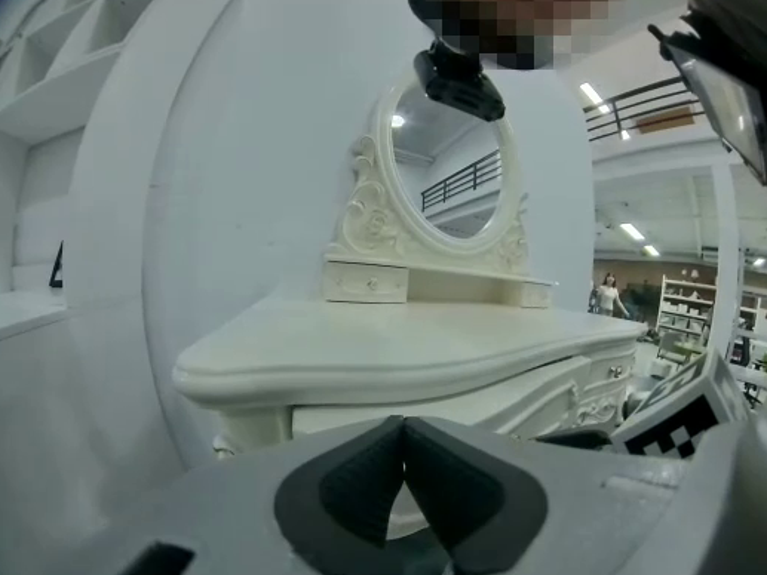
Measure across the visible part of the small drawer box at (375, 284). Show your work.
True span ~ 16.8 cm
Endpoints: (324, 279), (406, 288)
Span in the image = sqrt((406 - 324)**2 + (288 - 279)**2) = 82 px
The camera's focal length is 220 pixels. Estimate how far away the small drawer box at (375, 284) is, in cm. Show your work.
Distance from the camera = focal length * true span / span in the image = 220 * 16.8 / 82 = 45.1 cm
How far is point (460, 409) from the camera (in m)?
0.161
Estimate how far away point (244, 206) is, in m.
0.441
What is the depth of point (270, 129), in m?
0.422
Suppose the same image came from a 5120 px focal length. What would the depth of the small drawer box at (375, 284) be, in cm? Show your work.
Distance from the camera = focal length * true span / span in the image = 5120 * 16.8 / 82 = 1049.0 cm
